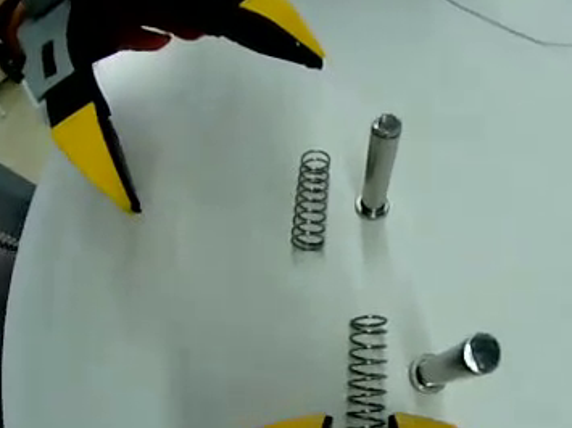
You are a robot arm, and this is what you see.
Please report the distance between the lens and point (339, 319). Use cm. 13.8 cm
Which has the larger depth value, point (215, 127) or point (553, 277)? point (215, 127)
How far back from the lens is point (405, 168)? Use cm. 17.8 cm
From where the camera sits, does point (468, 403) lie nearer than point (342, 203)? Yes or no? yes
